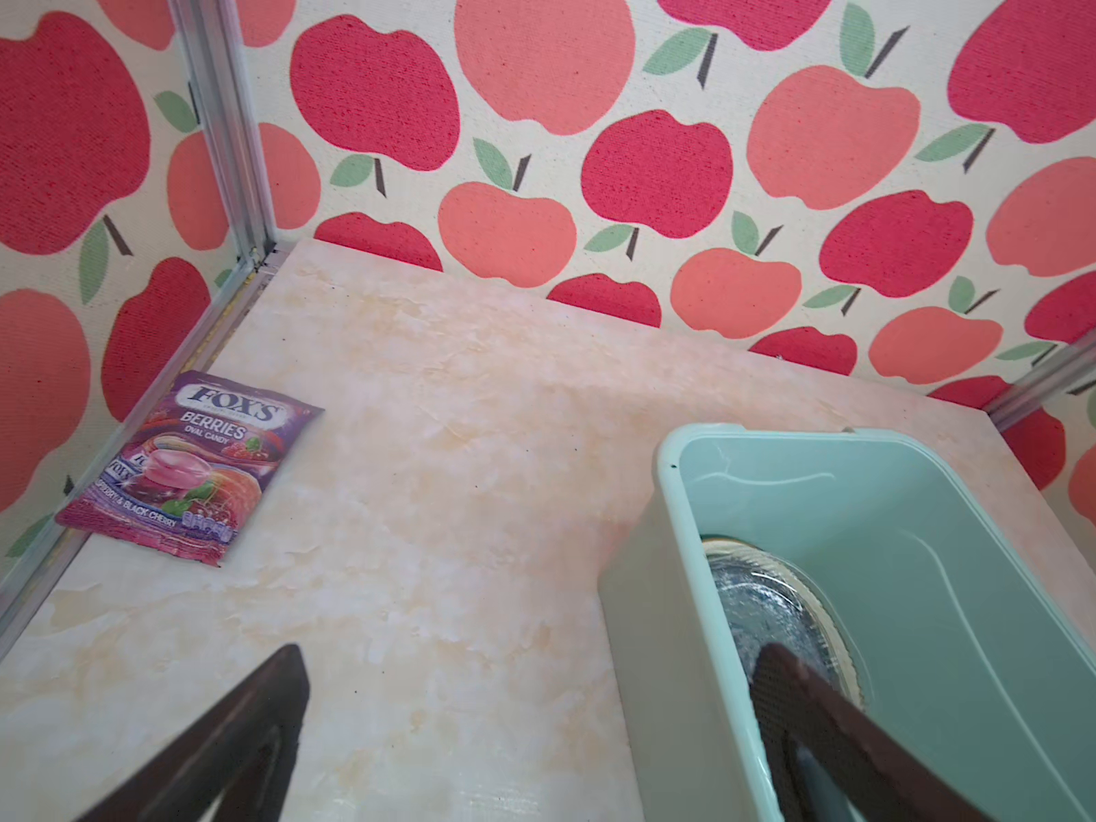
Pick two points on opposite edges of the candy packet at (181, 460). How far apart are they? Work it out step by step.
Actual size ≈ 11.8 cm
Opposite edges: (137, 430), (253, 509)
Size in the image = √((253 − 137)² + (509 − 430)²) = 140 px
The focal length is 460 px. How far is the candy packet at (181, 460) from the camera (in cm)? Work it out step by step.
Depth = focal length × actual size ÷ size in the image = 460 × 11.8 ÷ 140 = 38.8 cm
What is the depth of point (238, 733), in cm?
7.2
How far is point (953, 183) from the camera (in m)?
0.557
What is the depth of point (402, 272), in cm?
63.8
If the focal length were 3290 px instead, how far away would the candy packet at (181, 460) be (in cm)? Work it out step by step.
Depth = focal length × actual size ÷ size in the image = 3290 × 11.8 ÷ 140 = 277.3 cm
